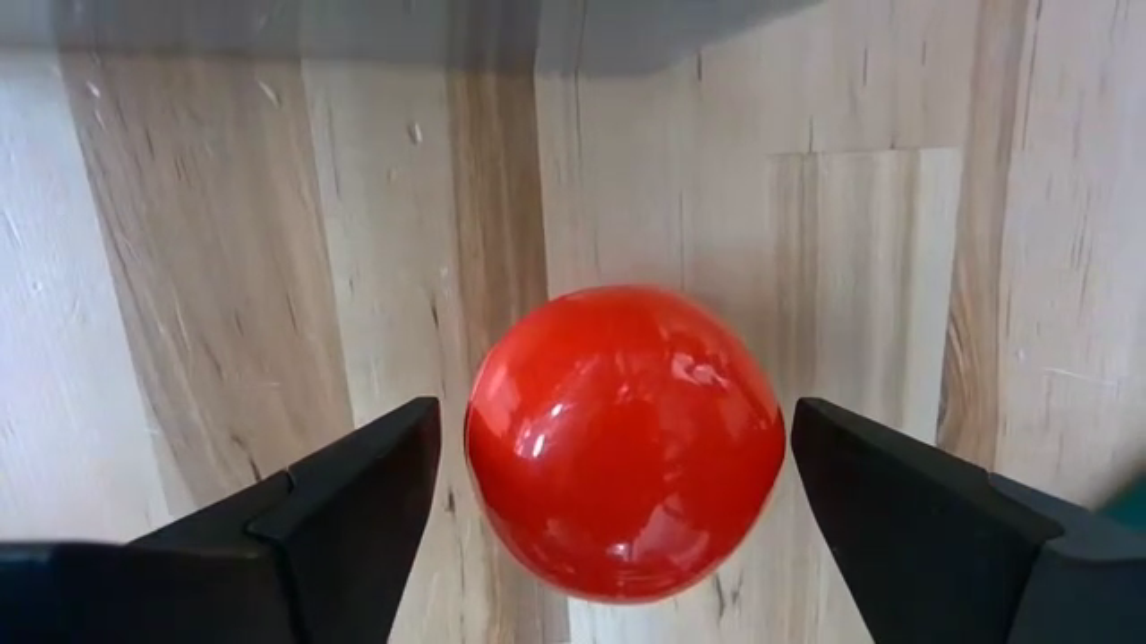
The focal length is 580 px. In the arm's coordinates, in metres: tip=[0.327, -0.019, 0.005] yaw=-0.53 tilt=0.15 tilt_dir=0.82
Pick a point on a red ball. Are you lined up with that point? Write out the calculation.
Red ball: at (624, 444)
Going straight down, the gripper lands at: (630, 428)
Offset right in the picture ≈ -0.004 m
Offset up in the picture ≈ 0.006 m, after correcting for the viewing angle (in raw pixels, the point is below the landing spot)
Picture right, in the arm's axes = (cos(yaw), sin(yaw)) = (cos(-0.53), sin(-0.53)) = (0.863, -0.506)
Picture up, in the arm's axes = (-sin(yaw), cos(yaw)) = (0.506, 0.863)
Move = offset right × picture right + offset up × picture up = -0.004 × (0.863, -0.506) + 0.006 × (0.506, 0.863) = (0.000, 0.007) m
Goal = tip + move = (0.327, -0.019) + (0.000, 0.007) = (0.327, -0.012) m
Distance to move = √(0.000² + 0.007²) = 0.007 m
Lined up (within 0.02 m)? 0.007 < 0.02, so yes
